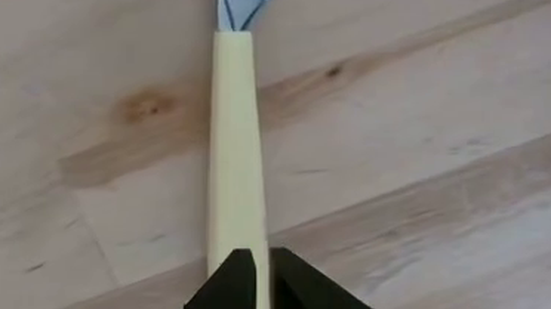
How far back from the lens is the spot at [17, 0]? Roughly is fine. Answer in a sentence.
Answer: As far as I can tell, the spot at [17, 0] is 5 inches from the camera.
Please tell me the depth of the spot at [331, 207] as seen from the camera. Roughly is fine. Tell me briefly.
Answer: The spot at [331, 207] is at a depth of 6 inches.
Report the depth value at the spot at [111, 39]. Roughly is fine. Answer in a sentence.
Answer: The z-distance from the camera to the spot at [111, 39] is 5 inches.
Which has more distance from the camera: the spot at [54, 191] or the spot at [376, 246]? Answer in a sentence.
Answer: Of the spot at [376, 246] and the spot at [54, 191], the one farther from the camera is the spot at [376, 246].
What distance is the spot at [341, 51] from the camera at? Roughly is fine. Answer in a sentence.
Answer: The spot at [341, 51] has a depth from the camera of 6 inches.
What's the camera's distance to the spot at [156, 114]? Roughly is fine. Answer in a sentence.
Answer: From where the picture was taken, the spot at [156, 114] is about 6 inches away.
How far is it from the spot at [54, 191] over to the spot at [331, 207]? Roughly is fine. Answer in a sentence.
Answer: The 3D distance between the spot at [54, 191] and the spot at [331, 207] comes to 4 inches.
